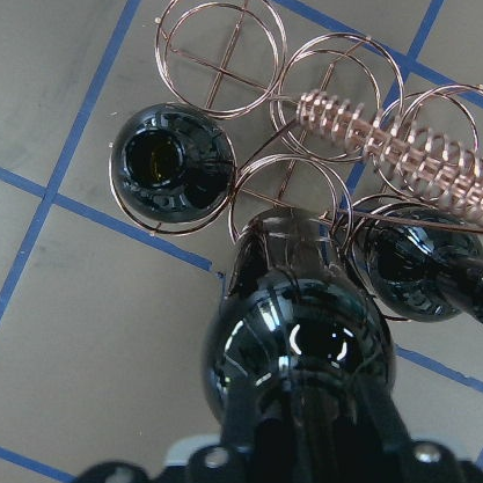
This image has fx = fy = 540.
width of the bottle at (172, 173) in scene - 2.9 in
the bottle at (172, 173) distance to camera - 8.8 in
